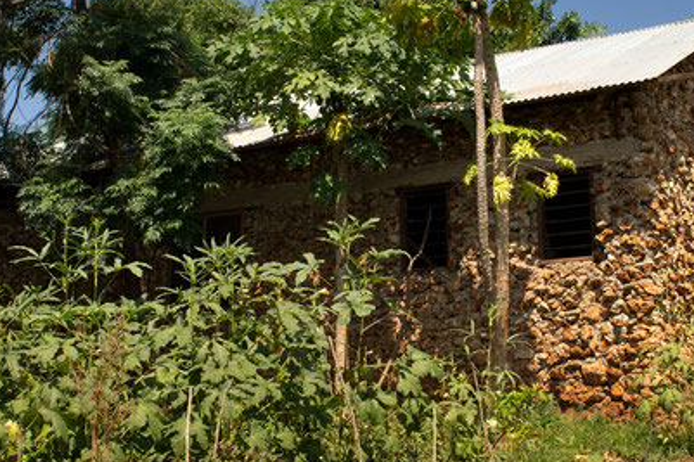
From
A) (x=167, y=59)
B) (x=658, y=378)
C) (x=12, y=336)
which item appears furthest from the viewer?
(x=167, y=59)

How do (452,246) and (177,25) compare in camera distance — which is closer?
(452,246)

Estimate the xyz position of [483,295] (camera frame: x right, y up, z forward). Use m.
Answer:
(1.60, -0.75, 10.01)

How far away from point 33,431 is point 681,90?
9.08 m

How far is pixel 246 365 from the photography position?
381cm

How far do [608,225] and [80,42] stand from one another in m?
7.66

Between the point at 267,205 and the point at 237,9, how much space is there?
475 inches

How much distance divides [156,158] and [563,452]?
660 centimetres

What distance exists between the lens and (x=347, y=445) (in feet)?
13.9

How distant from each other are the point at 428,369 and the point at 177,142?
7357mm

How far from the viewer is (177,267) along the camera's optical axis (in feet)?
42.9

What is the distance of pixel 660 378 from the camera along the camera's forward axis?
8.31m

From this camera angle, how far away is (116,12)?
13.3 metres

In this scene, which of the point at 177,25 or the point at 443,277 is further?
the point at 177,25

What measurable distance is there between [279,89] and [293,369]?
6.67m

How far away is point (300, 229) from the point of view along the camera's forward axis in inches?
458

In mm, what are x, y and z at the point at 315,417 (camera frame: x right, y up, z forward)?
(-144, -862, 3941)

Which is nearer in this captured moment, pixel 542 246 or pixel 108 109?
pixel 542 246

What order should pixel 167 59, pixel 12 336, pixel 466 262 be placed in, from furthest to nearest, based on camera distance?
pixel 167 59
pixel 466 262
pixel 12 336

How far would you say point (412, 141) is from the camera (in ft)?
36.0

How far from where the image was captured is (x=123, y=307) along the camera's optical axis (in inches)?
159

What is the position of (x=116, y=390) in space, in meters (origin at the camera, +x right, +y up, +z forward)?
(-0.98, -0.68, 3.66)

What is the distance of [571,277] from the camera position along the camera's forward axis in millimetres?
9542
